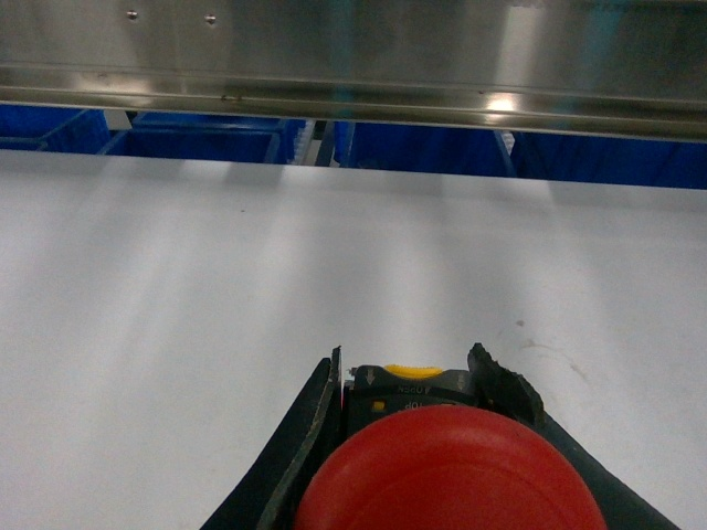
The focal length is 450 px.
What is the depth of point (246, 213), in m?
0.411
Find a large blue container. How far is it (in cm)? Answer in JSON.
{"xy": [234, 149], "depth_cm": 98.9}
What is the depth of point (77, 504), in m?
0.252
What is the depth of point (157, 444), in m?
0.274
